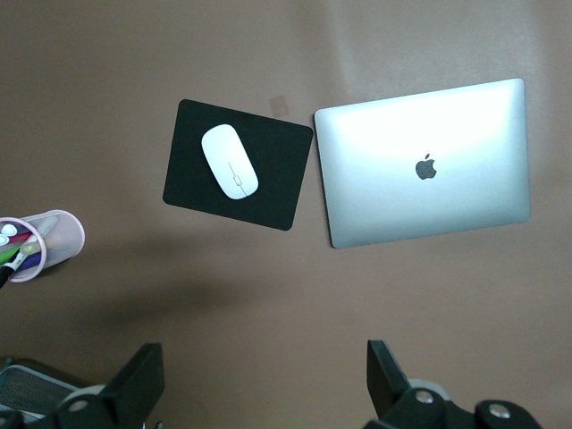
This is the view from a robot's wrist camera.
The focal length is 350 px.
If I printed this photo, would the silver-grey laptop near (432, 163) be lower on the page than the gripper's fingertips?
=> nope
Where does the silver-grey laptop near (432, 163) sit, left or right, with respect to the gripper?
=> right
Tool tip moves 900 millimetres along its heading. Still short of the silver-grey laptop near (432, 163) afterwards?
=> nope
